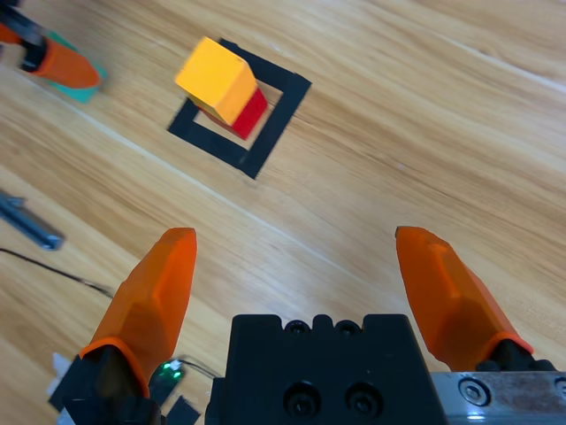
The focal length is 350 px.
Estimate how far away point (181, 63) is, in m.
0.34
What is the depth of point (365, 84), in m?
0.31
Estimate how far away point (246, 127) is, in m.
0.30
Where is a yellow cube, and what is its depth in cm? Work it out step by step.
Location: (218, 81)
Endpoints: (187, 60), (248, 101)
Apparent size = √((248 - 187)² + (101 - 60)²) = 73 px
Physical size ≈ 5.2 cm
Depth = focal length × physical size / apparent size = 350 × 5.2 / 73 = 24.9 cm
